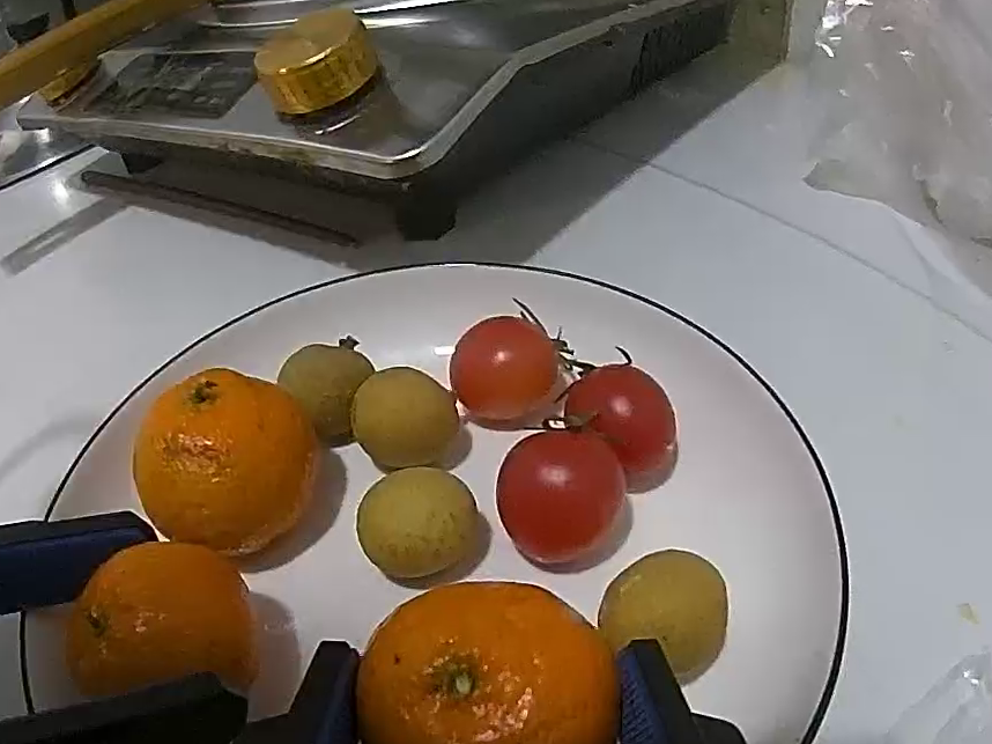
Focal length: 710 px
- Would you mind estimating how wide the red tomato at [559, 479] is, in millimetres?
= 27
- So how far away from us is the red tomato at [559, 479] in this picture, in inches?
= 5.8
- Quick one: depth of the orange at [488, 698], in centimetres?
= 9.8
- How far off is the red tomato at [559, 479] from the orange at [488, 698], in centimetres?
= 6.0
